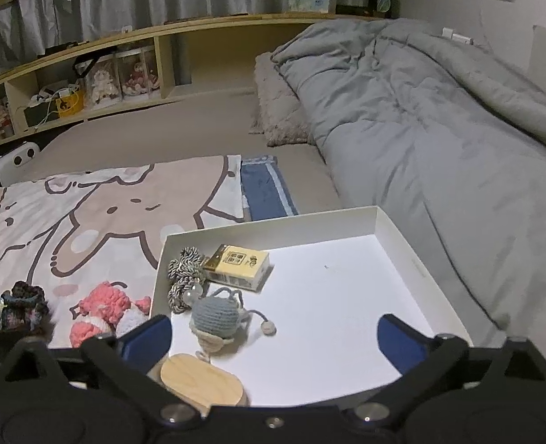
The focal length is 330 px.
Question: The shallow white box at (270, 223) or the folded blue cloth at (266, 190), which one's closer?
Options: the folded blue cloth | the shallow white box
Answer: the shallow white box

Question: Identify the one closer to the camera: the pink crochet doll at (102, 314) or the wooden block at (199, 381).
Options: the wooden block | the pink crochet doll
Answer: the wooden block

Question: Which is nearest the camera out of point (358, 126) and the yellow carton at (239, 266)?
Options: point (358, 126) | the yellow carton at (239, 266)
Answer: the yellow carton at (239, 266)

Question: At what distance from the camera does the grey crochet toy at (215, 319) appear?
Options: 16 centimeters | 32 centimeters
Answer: 32 centimeters

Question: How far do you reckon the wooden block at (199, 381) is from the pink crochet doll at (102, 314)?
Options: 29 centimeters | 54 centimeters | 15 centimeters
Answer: 15 centimeters

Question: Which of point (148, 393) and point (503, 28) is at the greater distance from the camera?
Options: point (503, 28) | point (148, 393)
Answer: point (503, 28)

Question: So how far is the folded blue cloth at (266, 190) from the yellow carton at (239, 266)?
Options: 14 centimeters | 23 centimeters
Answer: 23 centimeters

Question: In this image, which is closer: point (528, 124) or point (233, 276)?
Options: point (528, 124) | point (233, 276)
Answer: point (233, 276)

